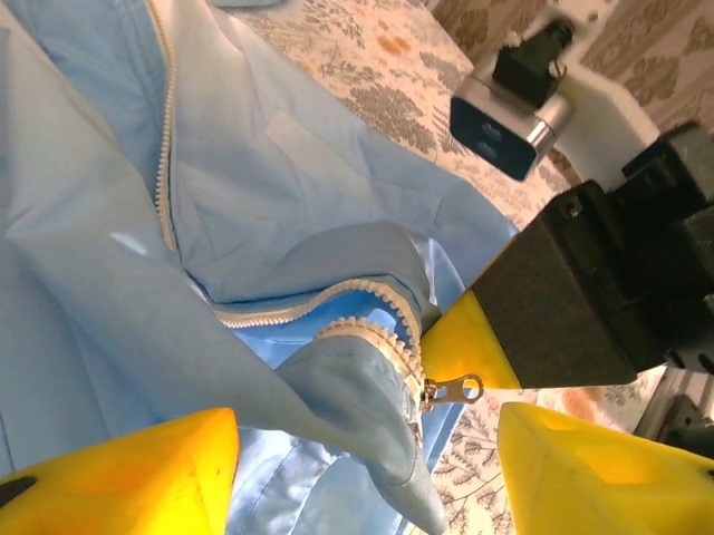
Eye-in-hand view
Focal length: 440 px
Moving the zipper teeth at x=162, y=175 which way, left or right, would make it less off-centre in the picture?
right
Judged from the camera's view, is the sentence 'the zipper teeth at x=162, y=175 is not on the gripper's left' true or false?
false
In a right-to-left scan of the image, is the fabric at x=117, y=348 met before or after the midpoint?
after
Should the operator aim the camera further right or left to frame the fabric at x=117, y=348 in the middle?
left
